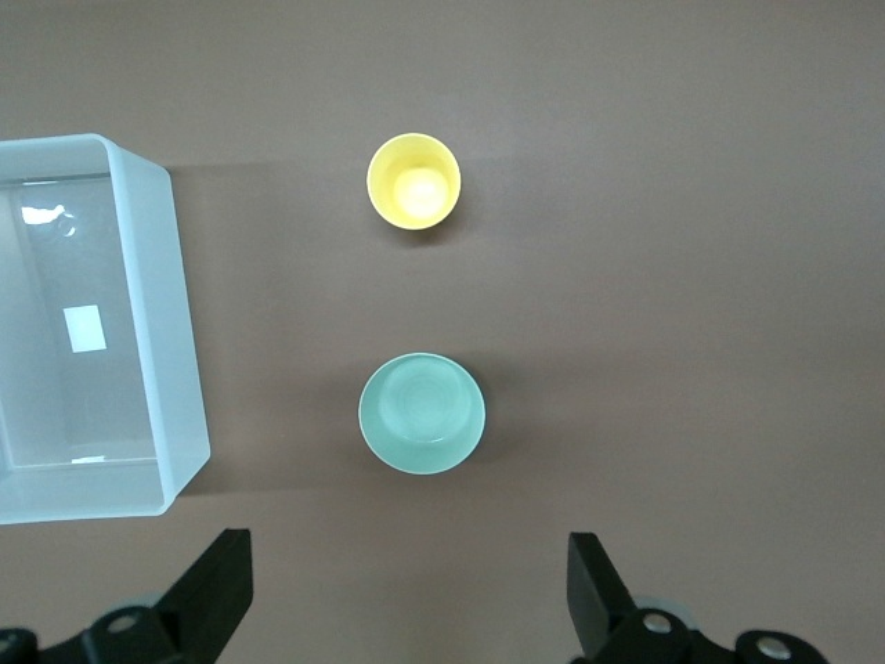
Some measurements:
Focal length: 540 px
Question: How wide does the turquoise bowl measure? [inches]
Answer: Something like 4.8 inches.

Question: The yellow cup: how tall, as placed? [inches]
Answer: It stands 2.4 inches high.

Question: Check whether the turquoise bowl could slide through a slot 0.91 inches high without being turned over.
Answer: No

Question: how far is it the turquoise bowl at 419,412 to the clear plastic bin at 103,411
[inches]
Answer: ~13.1 inches

